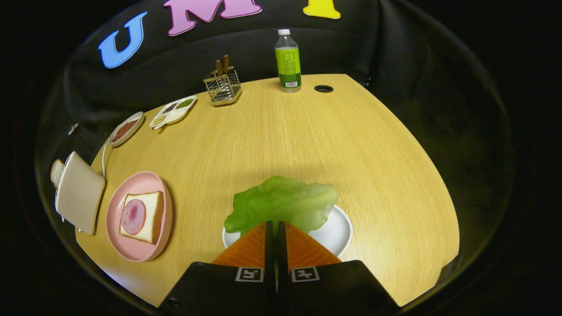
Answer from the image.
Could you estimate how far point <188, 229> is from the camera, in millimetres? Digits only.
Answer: 195
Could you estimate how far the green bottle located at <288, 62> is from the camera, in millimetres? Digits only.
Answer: 359
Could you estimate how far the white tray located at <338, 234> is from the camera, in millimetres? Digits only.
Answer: 167
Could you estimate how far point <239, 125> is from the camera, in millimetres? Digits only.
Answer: 355
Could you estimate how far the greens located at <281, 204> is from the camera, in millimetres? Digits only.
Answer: 154
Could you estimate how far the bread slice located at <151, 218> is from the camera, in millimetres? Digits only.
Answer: 180
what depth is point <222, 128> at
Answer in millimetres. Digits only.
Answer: 357
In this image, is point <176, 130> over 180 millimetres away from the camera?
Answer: Yes.
